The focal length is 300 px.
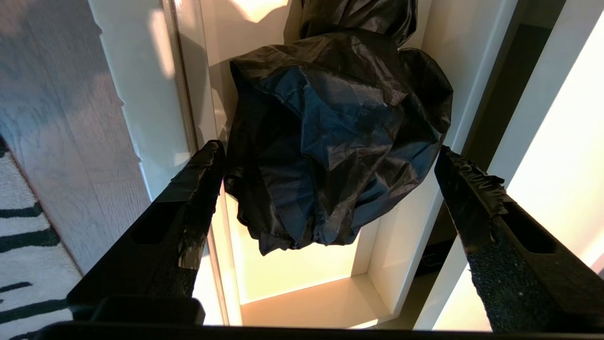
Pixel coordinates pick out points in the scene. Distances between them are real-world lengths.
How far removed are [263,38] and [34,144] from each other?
0.468 metres

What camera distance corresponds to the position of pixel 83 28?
0.407 m

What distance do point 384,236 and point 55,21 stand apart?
0.505 m

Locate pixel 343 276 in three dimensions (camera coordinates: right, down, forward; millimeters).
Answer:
(54, 142, 410)

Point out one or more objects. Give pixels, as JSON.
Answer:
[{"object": "black bunched-fabric folding umbrella", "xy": [339, 128]}]

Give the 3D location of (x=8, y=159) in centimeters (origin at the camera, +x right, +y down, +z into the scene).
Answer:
(-45.1, -1.7, 45.8)

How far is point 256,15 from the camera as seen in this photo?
20.0cm

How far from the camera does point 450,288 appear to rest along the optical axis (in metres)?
0.246

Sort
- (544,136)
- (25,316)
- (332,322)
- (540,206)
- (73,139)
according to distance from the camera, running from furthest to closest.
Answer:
(25,316)
(73,139)
(332,322)
(540,206)
(544,136)

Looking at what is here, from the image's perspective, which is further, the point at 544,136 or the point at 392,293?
the point at 392,293

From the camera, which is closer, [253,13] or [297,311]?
[253,13]

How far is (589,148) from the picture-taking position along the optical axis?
0.194 metres

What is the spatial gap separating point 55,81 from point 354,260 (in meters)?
0.489

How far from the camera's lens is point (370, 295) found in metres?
0.395

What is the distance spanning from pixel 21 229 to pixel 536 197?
72.8 centimetres

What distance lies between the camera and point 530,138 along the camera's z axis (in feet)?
0.556

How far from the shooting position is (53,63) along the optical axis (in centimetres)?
41.7

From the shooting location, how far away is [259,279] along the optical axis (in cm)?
35.5
